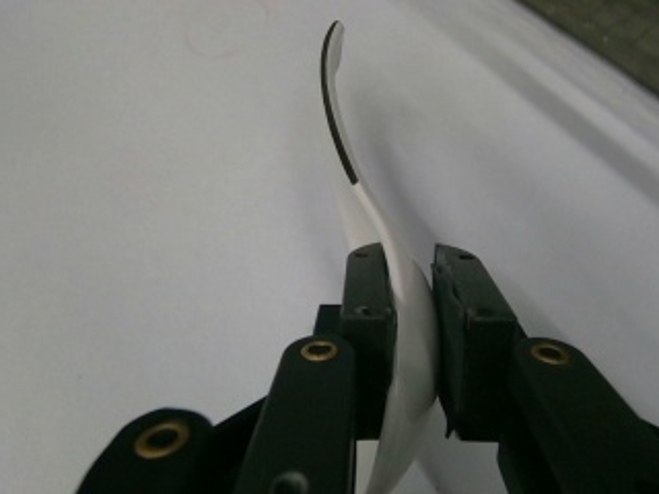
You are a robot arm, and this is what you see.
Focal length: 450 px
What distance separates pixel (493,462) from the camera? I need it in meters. About 0.106m.
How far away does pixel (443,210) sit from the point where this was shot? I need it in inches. The depth is 5.6in.
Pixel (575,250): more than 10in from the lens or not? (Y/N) N
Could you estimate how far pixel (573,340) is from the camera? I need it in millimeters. Around 117mm.
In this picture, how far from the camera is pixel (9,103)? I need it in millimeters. Approximately 213mm.
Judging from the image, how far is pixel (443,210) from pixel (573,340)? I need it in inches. It's about 2.1in.
